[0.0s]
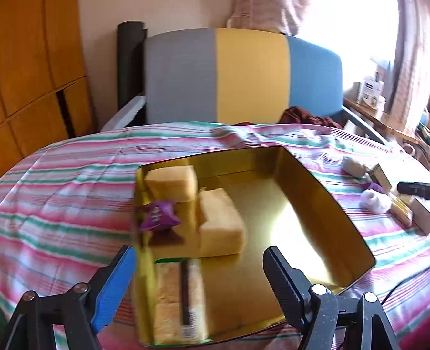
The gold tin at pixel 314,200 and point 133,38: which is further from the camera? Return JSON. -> {"value": "point 133,38"}
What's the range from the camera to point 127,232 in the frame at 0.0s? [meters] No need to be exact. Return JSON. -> {"value_m": 0.27}
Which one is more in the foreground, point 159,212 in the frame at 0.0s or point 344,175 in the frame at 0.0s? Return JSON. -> {"value": "point 159,212 in the frame at 0.0s"}
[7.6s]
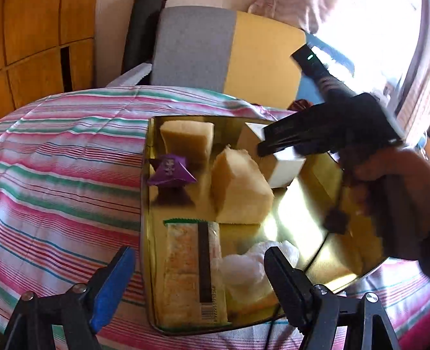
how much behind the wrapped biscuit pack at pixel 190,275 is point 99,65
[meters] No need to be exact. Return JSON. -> {"value_m": 0.90}
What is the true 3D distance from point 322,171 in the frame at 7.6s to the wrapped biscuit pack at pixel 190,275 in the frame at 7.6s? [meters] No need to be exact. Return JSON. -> {"value_m": 0.27}
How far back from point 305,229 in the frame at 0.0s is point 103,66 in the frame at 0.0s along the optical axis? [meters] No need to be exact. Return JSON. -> {"value_m": 0.76}
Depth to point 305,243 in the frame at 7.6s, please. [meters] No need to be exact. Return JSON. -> {"value_m": 0.21}
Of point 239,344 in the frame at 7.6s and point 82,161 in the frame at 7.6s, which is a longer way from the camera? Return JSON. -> {"value": "point 82,161 in the frame at 7.6s"}
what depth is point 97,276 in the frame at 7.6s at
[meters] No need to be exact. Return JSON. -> {"value_m": 0.07}
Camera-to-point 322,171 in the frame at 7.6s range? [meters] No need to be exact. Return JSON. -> {"value_m": 0.30}
